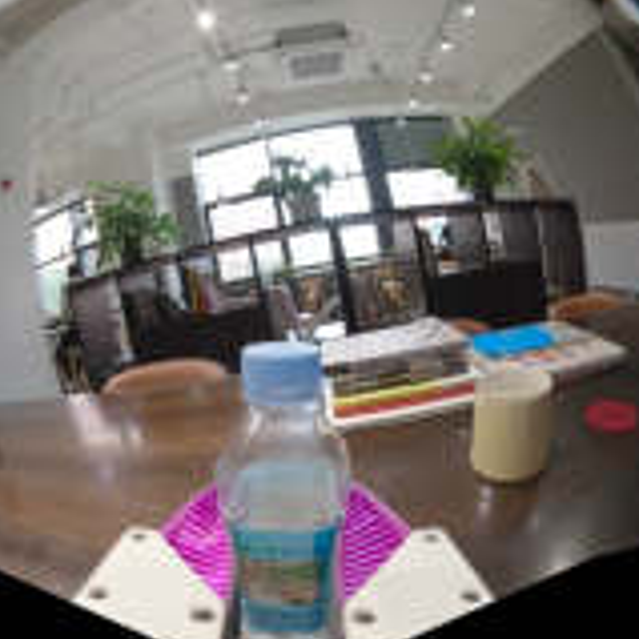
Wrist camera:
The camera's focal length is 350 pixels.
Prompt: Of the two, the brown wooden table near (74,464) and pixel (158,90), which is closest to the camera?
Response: The brown wooden table near (74,464)

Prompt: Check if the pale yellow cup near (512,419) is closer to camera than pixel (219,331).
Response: Yes

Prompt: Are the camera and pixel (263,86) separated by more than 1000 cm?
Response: No

